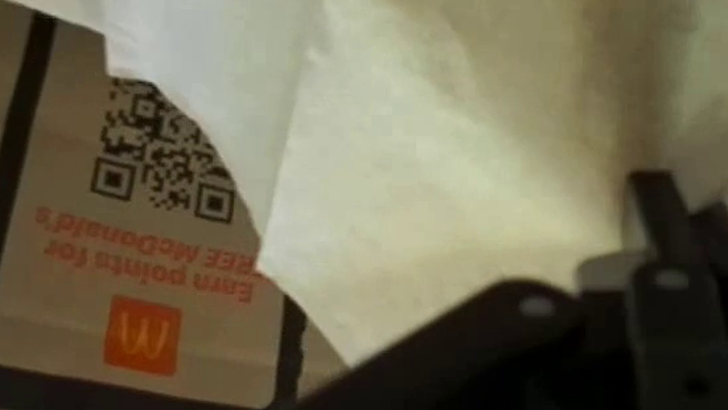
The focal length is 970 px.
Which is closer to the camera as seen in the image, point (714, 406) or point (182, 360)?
point (714, 406)

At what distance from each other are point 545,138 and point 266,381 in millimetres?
393

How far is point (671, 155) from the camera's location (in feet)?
0.520

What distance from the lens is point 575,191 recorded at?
0.165 metres

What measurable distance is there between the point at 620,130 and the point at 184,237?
41.4 cm

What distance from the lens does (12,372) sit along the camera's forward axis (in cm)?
48.3

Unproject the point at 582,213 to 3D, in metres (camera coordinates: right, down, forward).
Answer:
(0.038, 0.002, 0.166)

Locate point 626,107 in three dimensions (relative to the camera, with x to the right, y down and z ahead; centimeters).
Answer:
(4.5, -1.7, 16.2)

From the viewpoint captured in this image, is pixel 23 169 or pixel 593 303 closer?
pixel 593 303

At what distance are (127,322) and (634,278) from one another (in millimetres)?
423

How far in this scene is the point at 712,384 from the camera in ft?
0.314

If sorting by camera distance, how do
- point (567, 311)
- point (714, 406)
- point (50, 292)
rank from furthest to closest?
point (50, 292) → point (567, 311) → point (714, 406)

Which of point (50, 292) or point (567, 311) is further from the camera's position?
point (50, 292)

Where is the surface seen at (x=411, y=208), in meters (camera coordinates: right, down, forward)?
(0.009, 0.001, 0.185)

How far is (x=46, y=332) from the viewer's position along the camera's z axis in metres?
0.498

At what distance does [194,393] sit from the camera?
0.516 m

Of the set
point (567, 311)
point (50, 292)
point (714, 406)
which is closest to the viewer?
point (714, 406)

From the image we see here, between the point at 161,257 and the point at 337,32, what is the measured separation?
1.263ft

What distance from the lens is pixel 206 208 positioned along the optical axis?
56.4 cm

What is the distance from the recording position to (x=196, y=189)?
56.6cm

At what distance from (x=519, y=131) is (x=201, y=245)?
15.93 inches

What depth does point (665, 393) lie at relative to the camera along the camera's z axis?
3.74 inches

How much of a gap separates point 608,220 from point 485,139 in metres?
0.026
